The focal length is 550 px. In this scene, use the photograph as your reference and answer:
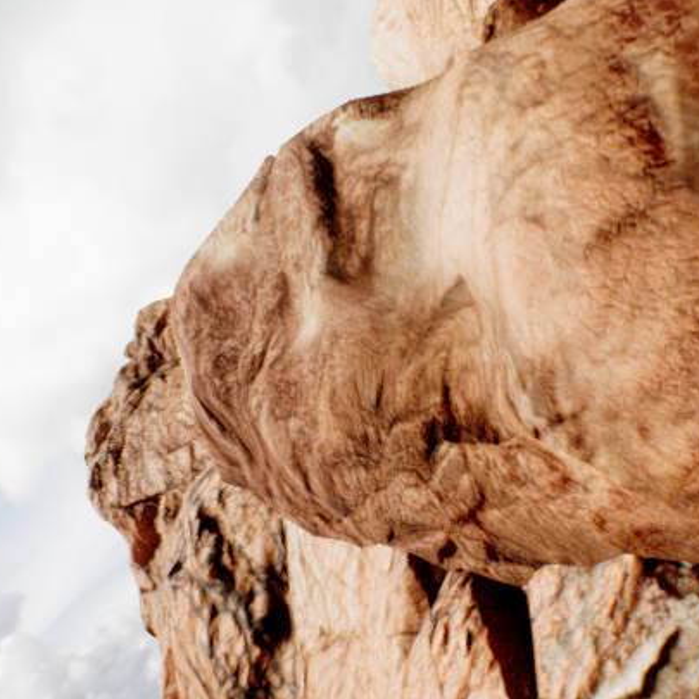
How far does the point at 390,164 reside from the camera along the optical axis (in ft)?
28.9

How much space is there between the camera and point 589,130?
5.65m

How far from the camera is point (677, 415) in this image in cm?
549

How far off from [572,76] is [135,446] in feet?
108

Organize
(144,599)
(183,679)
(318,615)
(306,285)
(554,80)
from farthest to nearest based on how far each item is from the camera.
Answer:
(144,599), (183,679), (318,615), (306,285), (554,80)

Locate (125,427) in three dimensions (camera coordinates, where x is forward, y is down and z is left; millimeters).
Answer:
(35945, 5192, 14251)

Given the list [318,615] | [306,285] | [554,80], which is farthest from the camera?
[318,615]

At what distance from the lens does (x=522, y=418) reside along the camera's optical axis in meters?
6.85

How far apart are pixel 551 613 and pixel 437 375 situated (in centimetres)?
384

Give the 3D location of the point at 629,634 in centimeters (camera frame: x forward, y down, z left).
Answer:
(615, 350, -343)

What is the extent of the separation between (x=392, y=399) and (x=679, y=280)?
4383 millimetres

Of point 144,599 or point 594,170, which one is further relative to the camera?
point 144,599

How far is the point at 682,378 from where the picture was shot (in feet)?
17.6

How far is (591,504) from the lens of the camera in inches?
260

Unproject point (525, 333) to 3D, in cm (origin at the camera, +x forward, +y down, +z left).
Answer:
(645, -15, -207)

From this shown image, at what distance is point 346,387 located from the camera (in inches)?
376

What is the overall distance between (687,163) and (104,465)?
37691 millimetres

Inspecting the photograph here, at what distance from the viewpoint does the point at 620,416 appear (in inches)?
231

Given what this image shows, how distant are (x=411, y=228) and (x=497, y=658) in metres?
6.46

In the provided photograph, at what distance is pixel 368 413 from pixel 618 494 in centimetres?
408

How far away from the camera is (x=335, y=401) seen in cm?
978

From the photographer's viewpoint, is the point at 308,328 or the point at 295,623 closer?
the point at 308,328

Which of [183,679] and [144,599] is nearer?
[183,679]
